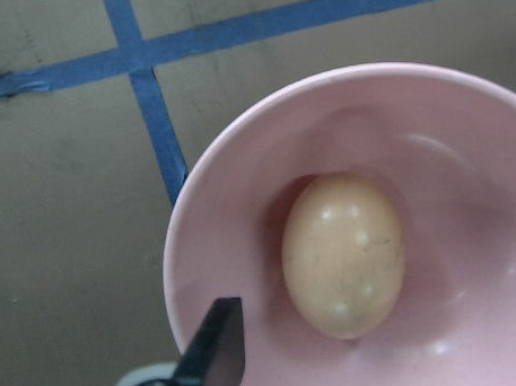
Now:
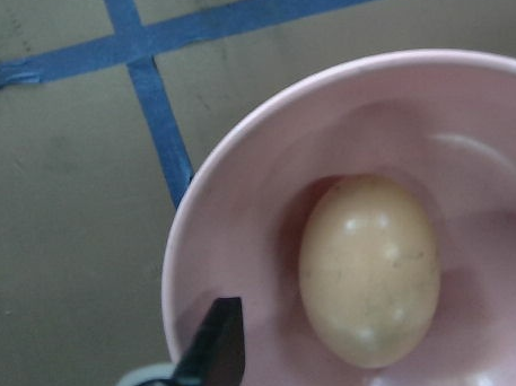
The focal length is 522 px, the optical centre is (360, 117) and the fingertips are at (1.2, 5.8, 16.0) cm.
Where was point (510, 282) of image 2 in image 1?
[466, 263]
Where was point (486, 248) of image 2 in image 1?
[445, 234]
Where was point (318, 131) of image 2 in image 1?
[298, 133]
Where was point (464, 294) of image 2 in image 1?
[426, 272]
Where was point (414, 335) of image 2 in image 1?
[383, 309]
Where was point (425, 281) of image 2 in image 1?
[391, 263]
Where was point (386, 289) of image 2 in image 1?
[358, 270]
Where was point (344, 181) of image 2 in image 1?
[321, 177]
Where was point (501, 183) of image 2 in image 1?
[458, 178]
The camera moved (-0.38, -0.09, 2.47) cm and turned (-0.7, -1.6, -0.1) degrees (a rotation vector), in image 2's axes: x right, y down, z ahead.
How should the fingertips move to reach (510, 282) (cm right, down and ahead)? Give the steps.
In image 1: (466, 263)
Lens distortion: small
Without the rotation = (466, 263) rotated by (0.7, 1.6, 0.1) degrees = (481, 257)
Disparity in x = 481 − 510 = -29 px
Pixels from centre = 481 − 360 = 121 px
Depth = (focal length × move right − pixels from centre × move ahead) / disparity = (522 × (-0.38) − 121 × 2.47) / (-29) = (-198.36 − 298.87) / (-29) = -497.23 / (-29) = 17.1 cm
Right of the camera = (x − centre x) × depth / focal length = (510 − 360) × 17.1 / 522 = 4.9 cm
Down from the camera = (y − centre y) × depth / focal length = (282 − 117) × 17.1 / 522 = 5.4 cm
Offset = (right, down, depth) − fingertips = (4.9, 5.4, 17.1) − (1.2, 5.8, 16.0) = (3.7, -0.4, 1.1) cm
Is that point where the fingertips would close? maybe
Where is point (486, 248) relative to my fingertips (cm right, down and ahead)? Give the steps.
In image 1: (445, 234)
Lens distortion: small
Without the rotation = (445, 234) rotated by (0.7, 1.6, 0.1) degrees = (460, 228)
Disparity in x = 460 − 486 = -26 px
Pixels from centre = 460 − 360 = 100 px
Depth = (focal length × move right − pixels from centre × move ahead) / disparity = (522 × (-0.38) − 100 × 2.47) / (-26) = (-198.36 − 247) / (-26) = -445.36 / (-26) = 17.1 cm
Right of the camera = (x − centre x) × depth / focal length = (486 − 360) × 17.1 / 522 = 4.1 cm
Down from the camera = (y − centre y) × depth / focal length = (248 − 117) × 17.1 / 522 = 4.3 cm
Offset = (right, down, depth) − fingertips = (4.1, 4.3, 17.1) − (1.2, 5.8, 16.0) = (2.9, -1.5, 1.1) cm
Is that point where the fingertips would close? maybe
